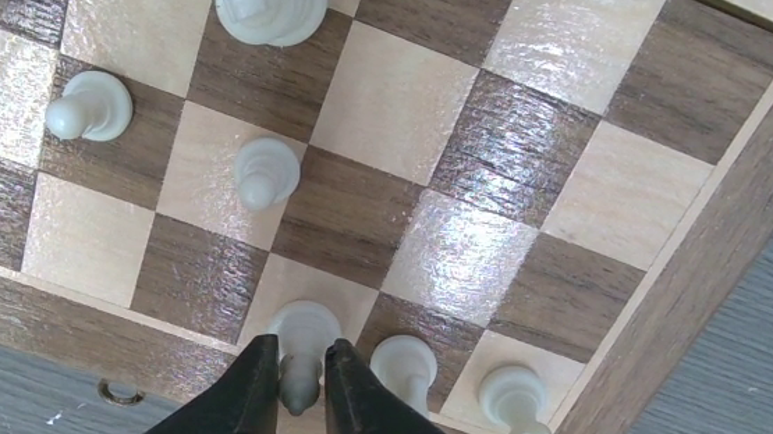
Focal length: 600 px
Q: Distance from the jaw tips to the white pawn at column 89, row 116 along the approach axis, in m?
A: 0.025 metres
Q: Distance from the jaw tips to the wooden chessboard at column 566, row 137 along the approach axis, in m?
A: 0.033 metres
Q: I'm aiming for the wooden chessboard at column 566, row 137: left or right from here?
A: right
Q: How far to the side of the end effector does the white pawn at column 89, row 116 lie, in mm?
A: left by 43 millimetres
